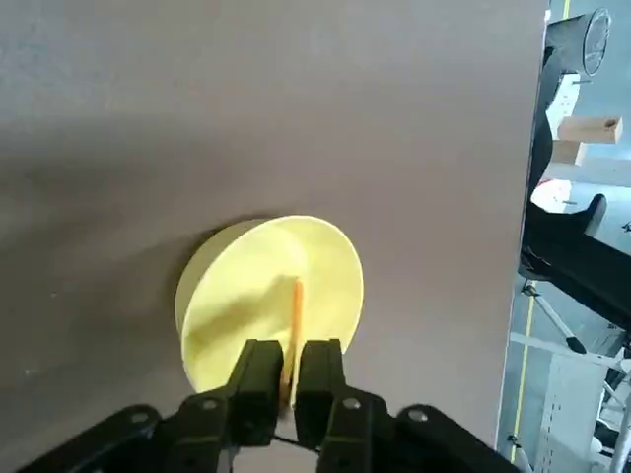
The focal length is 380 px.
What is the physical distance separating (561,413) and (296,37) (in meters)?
2.695

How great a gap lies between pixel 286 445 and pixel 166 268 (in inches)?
7.45

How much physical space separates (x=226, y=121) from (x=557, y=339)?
3293 millimetres

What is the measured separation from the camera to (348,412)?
97mm

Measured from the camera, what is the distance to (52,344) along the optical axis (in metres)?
0.185

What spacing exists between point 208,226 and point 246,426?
13.4 cm

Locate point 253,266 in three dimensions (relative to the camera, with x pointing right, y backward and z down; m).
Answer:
(-0.041, -0.240, 0.016)

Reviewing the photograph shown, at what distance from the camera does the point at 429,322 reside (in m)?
0.400

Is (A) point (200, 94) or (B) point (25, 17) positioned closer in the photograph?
(B) point (25, 17)

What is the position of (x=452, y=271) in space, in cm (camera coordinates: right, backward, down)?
(14.1, -40.4, 3.3)

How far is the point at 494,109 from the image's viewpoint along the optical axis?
380 mm

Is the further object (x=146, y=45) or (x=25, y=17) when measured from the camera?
(x=146, y=45)

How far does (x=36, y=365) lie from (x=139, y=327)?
0.048m

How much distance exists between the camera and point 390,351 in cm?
36.9

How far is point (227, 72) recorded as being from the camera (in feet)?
0.678

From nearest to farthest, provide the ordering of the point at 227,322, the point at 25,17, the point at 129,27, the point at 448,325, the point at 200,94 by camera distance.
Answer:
the point at 25,17, the point at 129,27, the point at 200,94, the point at 227,322, the point at 448,325

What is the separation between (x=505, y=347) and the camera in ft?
1.806

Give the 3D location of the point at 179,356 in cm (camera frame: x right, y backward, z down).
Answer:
(-8.4, -23.0, 7.0)

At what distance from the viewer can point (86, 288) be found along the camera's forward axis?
18.8cm

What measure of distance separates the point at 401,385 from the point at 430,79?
297mm

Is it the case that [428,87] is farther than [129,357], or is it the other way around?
[428,87]

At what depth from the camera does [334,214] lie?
28.1 centimetres

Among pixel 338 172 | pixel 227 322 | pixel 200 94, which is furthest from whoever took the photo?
pixel 338 172
